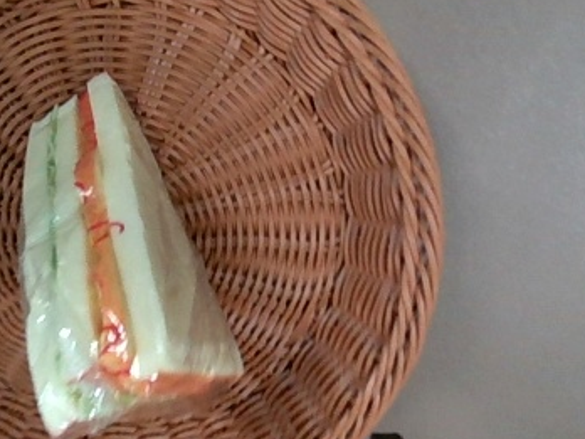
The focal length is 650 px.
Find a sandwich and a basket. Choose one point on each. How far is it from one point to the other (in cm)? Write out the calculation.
Sandwich: at (116, 263), depth ≈ 22.6 cm
Basket: at (343, 88), depth ≈ 26.5 cm
Gap across the image ≈ 10.8 cm
Depth gap = 26.5 - 22.6 = 3.9 cm
Total distance = √(gap across the image² + depth gap²) = √(10.8² + 3.9²) = 11.5 cm
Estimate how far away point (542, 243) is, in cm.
30.9
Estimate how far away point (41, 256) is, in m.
0.238
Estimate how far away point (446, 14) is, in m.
0.289
